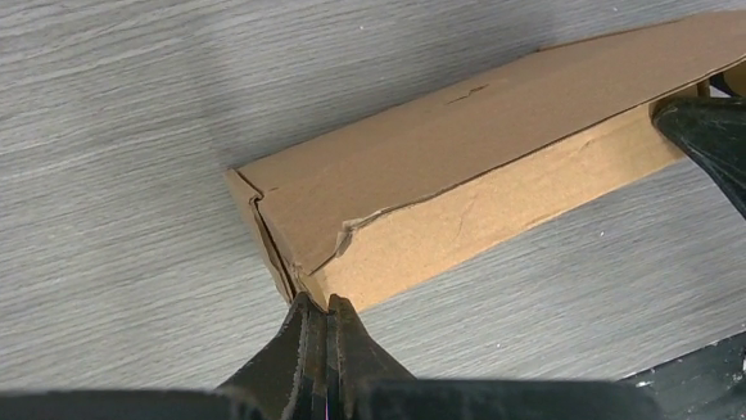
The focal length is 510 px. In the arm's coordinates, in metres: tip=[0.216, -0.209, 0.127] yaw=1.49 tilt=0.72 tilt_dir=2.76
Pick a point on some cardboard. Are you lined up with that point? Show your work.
Cardboard: pixel (365, 210)
Where the gripper would land, going straight down: (271, 237)
Offset right in the image ~ 0.016 m
Offset up in the image ~ 0.026 m
Image right, in the arm's axes = (cos(yaw), sin(yaw)) = (cos(1.49), sin(1.49)) = (0.081, 0.997)
Image up, in the arm's axes = (-sin(yaw), cos(yaw)) = (-0.997, 0.081)
Move = offset right * image right + offset up * image up = 0.016 * (0.081, 0.997) + 0.026 * (-0.997, 0.081) = (-0.025, 0.018) m
Target = tip + move = (0.216, -0.209) + (-0.025, 0.018) = (0.191, -0.191) m
Length of the move = sqrt((-0.025)**2 + 0.018**2) = 0.031 m
Lined up (within 0.02 m)? 0.031 >= 0.02, so no
